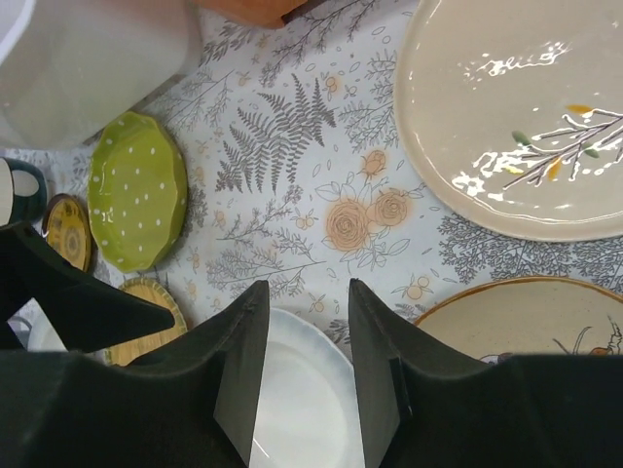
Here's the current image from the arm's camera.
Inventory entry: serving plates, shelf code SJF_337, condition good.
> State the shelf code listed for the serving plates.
The shelf code for the serving plates is SJF_337.
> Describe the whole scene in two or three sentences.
Several plates and dishes are laid out on a pale cloth printed with ferns, leaves and orange flowers. There is a green polka-dot dish on the left, a white plate near the bottom and larger beige plates with painted designs on the right. Dark gripper fingers reach in from the bottom, and a whitish container sits at the upper left.
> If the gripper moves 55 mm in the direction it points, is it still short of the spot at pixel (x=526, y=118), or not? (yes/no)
Yes
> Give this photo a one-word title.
Tableware
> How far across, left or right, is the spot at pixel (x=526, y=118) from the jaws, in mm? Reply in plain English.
The left/right gap between the gripper fingers and the spot at pixel (x=526, y=118) measures 137 mm right.
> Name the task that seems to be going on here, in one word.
Tableware-handling
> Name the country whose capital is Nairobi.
Kenya
